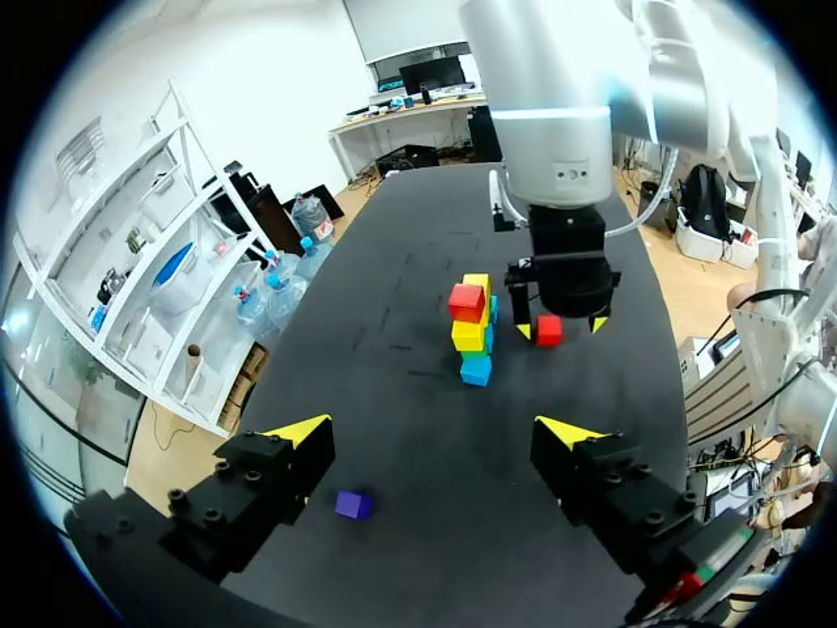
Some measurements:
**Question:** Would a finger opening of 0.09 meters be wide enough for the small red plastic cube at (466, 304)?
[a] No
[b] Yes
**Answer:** b

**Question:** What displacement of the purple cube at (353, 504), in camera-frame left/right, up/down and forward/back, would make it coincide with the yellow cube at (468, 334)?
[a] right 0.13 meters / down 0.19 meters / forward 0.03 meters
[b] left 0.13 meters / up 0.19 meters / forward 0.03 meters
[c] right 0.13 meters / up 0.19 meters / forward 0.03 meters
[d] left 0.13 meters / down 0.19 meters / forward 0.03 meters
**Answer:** c

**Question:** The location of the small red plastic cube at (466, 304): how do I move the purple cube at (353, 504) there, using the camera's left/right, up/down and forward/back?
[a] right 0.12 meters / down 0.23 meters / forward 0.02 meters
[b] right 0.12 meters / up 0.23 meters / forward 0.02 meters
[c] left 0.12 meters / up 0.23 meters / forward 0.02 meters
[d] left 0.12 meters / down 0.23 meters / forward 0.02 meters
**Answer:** b

